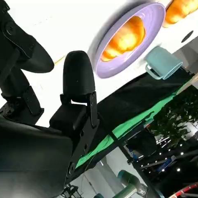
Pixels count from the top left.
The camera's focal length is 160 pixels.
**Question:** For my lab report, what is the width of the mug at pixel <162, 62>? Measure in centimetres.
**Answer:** Approximately 11.0 centimetres.

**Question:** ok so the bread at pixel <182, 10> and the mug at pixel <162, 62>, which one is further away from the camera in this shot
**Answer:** The mug.

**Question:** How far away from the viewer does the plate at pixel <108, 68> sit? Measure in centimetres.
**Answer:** Approximately 41.9 centimetres.

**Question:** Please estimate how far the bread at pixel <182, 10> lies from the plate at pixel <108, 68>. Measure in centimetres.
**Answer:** Approximately 20.9 centimetres.

